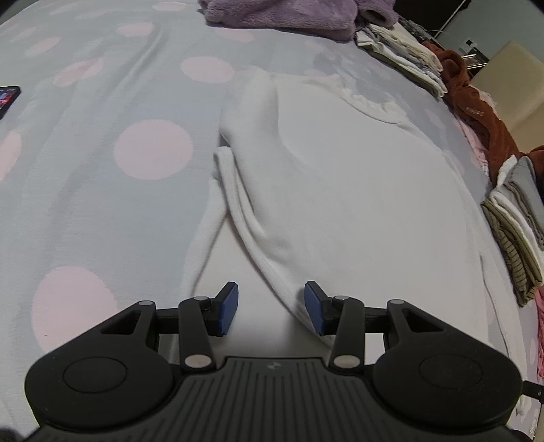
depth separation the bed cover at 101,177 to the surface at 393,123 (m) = 0.201
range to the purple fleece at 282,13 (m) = 0.379
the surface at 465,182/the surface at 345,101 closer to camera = surface at 345,101
